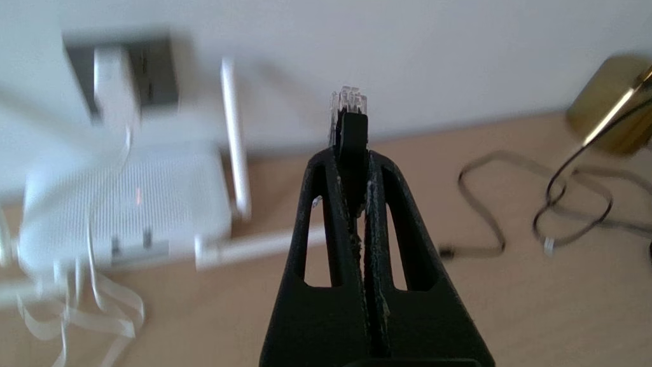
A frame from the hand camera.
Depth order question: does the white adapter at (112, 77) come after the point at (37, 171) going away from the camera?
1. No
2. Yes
1. No

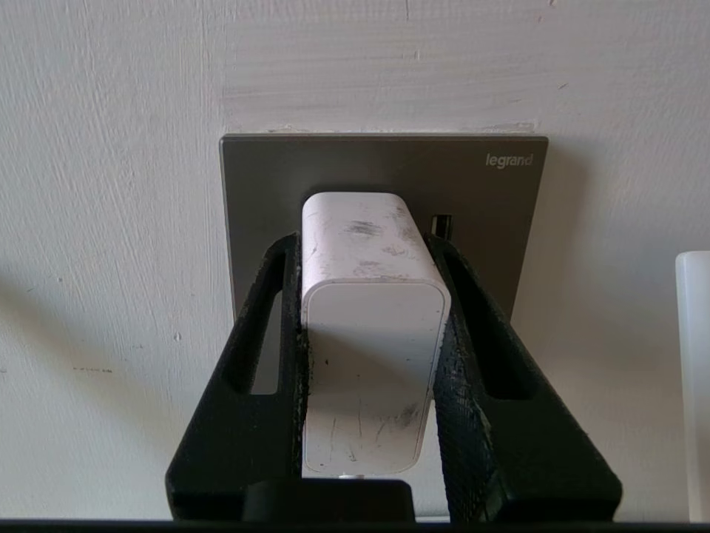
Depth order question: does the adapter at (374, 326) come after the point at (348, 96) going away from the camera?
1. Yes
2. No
2. No

